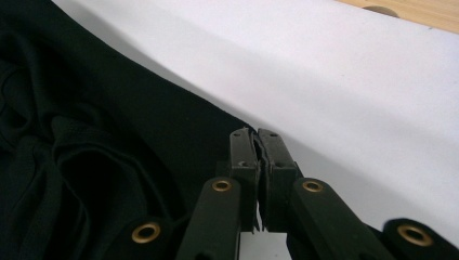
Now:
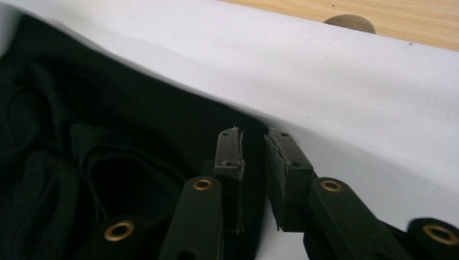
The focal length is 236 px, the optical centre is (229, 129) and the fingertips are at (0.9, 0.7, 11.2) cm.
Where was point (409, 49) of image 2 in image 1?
[428, 32]
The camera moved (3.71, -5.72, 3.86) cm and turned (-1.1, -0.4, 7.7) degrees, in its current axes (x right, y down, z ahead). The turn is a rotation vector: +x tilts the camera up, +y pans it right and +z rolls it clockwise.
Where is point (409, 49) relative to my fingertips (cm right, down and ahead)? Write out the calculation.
Same point in image 1: (428, 32)
Lens distortion: small
Corrected for the turn = (428, 32) rotated by (1.1, 0.4, -7.7) degrees = (417, 0)
Disparity in y = 0 − 49 = -49 px
Pixels from centre = 0 − 129 = -129 px
Depth = (focal length × move down − pixels from centre × move ahead) / disparity = (236 × (-5.72) − (-129) × 3.86) / (-49) = (-1349.92 − (-497.94)) / (-49) = -851.98 / (-49) = 17.4 cm
Right of the camera ≈ 13.5 cm
Down from the camera ≈ -6.0 cm
From the fingertips = (right, down, depth) − fingertips = (13.5, -6.0, 17.4) − (0.9, 0.7, 11.2) = (12.6, -6.7, 6.2) cm
Between the fingers? no
